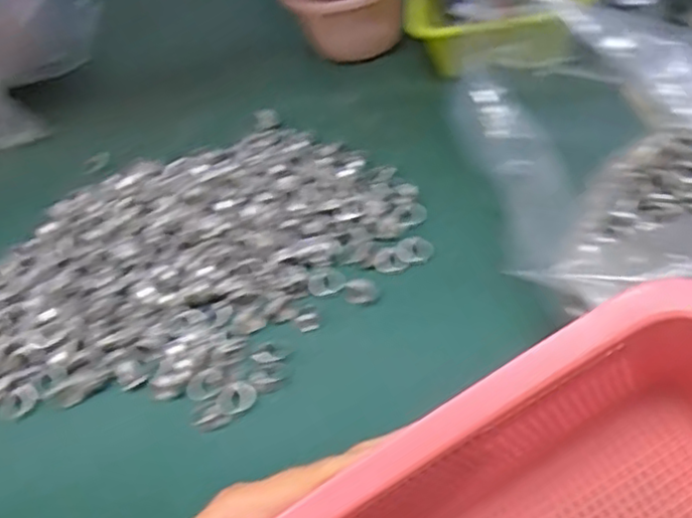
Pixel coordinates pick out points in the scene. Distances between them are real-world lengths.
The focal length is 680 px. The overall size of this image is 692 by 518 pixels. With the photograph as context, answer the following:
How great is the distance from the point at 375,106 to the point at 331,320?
317 mm

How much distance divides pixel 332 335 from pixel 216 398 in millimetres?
97

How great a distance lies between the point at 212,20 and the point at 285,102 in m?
0.353

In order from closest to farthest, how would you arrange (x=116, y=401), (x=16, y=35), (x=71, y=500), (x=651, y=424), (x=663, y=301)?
(x=663, y=301) < (x=651, y=424) < (x=71, y=500) < (x=116, y=401) < (x=16, y=35)

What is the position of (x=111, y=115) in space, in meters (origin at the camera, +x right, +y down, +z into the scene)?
(-0.302, -0.188, 0.960)

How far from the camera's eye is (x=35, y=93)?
1.001 m

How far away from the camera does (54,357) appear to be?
57.4cm

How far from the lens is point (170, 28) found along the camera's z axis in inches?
43.46

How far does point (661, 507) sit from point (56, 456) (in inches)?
16.68

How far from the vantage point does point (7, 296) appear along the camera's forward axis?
61.9 cm

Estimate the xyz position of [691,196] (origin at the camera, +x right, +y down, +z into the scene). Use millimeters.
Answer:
(232, -42, 430)

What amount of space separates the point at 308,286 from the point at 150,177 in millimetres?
199

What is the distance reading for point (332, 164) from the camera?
0.668 metres

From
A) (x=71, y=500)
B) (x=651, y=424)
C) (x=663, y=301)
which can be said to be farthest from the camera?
(x=71, y=500)

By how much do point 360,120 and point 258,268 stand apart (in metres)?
0.250

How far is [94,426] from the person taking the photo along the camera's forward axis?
529 millimetres

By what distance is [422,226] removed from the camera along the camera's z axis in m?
0.593

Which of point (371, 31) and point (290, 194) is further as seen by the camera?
point (371, 31)

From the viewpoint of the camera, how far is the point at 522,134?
405 mm

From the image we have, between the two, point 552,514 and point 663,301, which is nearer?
point 663,301

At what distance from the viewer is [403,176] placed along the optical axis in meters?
0.653

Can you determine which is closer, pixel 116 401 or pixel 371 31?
pixel 116 401

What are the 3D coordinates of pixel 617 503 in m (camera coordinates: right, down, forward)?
(0.115, 0.103, 0.269)
